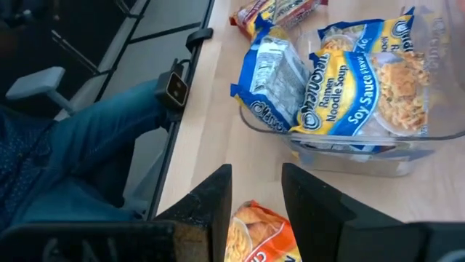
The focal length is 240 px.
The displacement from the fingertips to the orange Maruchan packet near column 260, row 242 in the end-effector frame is one centimetre to the right, eleven centimetres down and seven centimetres forward.
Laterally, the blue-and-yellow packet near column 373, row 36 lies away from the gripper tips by sixteen centimetres to the right.
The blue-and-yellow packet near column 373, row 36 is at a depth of twenty-eight centimetres.
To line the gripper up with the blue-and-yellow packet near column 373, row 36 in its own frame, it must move seven centimetres up.
